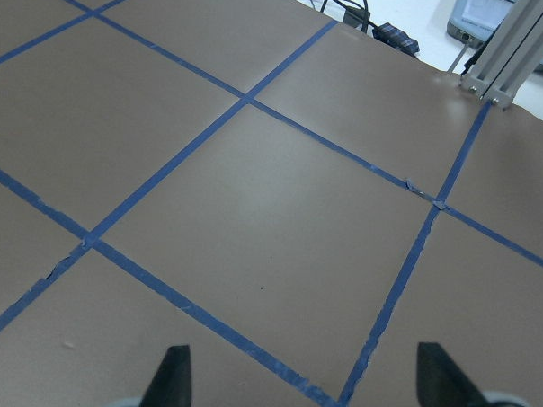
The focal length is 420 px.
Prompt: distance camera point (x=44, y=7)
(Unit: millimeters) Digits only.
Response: 528

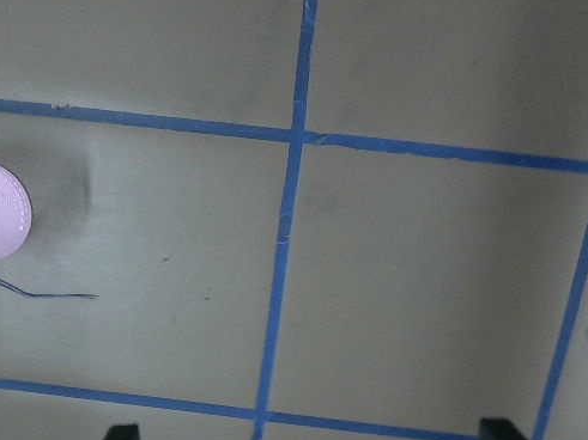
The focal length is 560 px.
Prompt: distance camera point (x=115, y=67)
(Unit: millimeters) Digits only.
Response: 419

